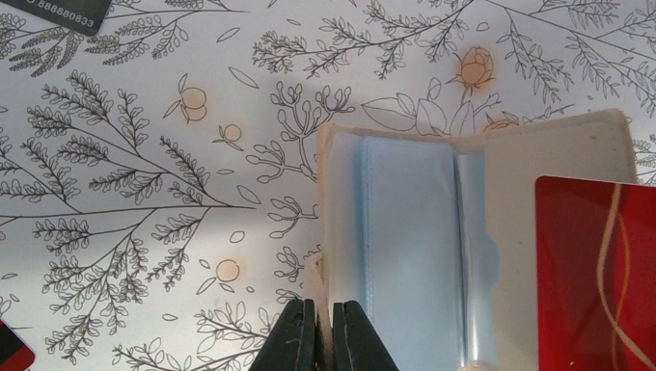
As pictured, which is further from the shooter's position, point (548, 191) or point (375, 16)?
point (375, 16)

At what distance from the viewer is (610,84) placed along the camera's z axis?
0.213m

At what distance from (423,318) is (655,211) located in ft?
0.259

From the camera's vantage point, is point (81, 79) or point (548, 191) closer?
point (548, 191)

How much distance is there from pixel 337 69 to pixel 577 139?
0.312 feet

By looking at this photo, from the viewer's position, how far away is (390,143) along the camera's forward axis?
144 mm

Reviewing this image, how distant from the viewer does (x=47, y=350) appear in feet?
0.491

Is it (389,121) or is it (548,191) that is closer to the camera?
(548,191)

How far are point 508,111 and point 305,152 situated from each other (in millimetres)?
100

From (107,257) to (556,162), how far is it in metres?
0.158

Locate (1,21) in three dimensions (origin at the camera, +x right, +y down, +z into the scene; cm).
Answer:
(-12.0, -6.0, 14.7)

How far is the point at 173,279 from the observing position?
0.161 metres

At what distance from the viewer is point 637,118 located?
0.710ft

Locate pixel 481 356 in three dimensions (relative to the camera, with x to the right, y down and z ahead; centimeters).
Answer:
(5.8, 6.4, 15.9)

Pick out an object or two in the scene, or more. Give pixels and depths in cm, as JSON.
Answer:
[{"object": "glossy red VIP card", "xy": [625, 289], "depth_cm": 10.6}]

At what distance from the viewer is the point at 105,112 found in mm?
155

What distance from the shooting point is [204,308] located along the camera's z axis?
0.536 ft

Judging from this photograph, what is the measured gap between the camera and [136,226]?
0.158 m
